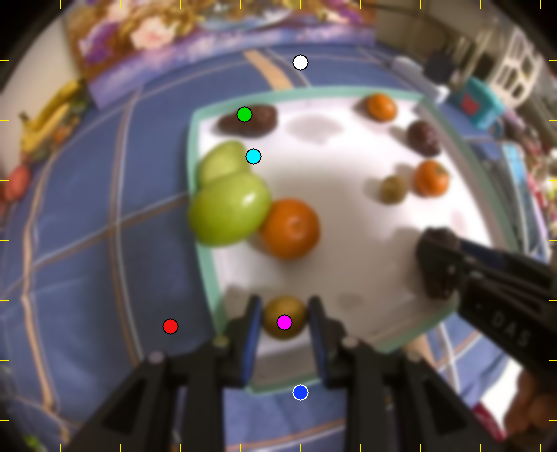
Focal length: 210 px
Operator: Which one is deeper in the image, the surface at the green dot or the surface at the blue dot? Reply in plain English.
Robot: It's the surface at the green dot.
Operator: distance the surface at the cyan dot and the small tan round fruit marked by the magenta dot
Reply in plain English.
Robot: Somewhere around 14 cm.
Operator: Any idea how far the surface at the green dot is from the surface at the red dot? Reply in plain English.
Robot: Estimated: 18 cm.
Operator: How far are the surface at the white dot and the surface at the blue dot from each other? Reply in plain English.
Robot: 39 cm or so.
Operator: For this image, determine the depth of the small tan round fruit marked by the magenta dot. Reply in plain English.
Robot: It's about 11 cm away.
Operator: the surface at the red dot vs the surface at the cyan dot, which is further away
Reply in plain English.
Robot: Looks like the surface at the cyan dot.
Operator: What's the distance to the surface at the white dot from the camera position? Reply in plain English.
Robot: 23 cm from the camera.
